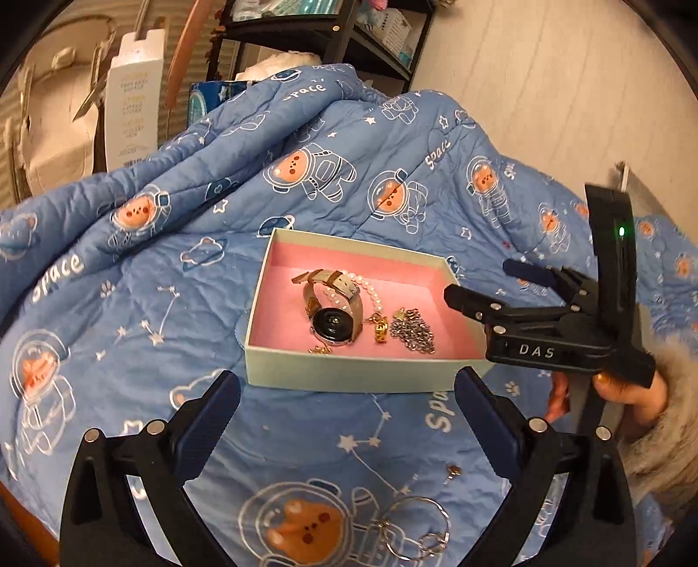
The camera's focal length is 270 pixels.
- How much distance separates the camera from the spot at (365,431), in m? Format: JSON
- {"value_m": 0.177}
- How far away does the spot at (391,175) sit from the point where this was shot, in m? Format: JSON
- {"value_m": 0.352}
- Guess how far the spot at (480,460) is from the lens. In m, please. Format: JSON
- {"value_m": 0.175}
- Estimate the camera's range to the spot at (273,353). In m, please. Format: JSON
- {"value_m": 0.157}
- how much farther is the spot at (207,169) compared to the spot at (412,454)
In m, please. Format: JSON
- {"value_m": 0.089}
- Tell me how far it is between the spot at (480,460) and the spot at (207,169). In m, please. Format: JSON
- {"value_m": 0.408}
